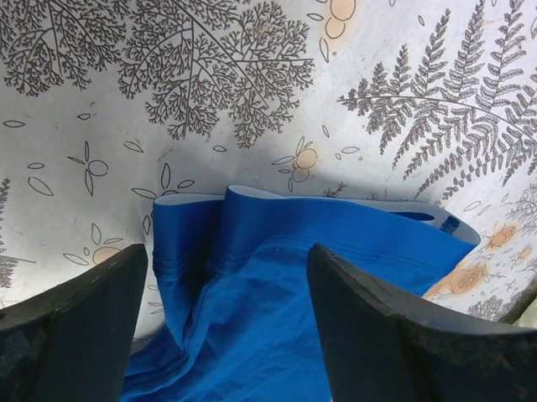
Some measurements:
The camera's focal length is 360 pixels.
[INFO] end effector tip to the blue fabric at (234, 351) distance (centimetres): 7
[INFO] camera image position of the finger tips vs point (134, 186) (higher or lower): lower
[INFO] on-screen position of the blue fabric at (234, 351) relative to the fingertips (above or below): below
